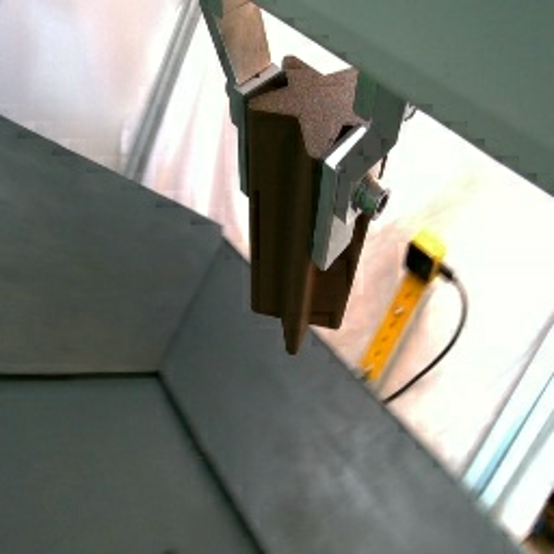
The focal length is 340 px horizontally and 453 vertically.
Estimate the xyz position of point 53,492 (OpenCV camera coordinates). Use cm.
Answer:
(-18.5, 13.6, 28.6)

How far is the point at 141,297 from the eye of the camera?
0.473m

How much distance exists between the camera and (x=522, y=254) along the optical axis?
0.453 m

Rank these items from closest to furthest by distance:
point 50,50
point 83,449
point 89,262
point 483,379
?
point 83,449, point 89,262, point 483,379, point 50,50

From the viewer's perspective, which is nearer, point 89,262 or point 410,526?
point 410,526

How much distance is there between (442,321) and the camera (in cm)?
49.9

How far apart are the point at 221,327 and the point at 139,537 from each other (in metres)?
0.251

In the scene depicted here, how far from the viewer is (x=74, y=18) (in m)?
0.810

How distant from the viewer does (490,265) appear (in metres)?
0.471

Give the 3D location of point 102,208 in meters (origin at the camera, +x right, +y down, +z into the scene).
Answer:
(-0.219, -0.069, 0.440)

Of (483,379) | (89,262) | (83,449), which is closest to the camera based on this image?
(83,449)

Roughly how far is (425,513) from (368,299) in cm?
25.1

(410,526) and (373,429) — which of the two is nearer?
(410,526)

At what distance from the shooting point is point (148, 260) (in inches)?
19.20

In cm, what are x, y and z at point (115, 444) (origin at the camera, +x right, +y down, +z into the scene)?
(-16.5, 13.2, 35.9)

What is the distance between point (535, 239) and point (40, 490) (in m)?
0.597

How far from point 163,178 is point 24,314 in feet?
1.938

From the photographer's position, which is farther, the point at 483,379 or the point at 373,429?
the point at 483,379

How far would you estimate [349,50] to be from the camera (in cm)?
8.2

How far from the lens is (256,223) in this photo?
0.156 m

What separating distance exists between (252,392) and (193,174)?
1.701 feet

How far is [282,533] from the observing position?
0.362 metres

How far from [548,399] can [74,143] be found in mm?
1053
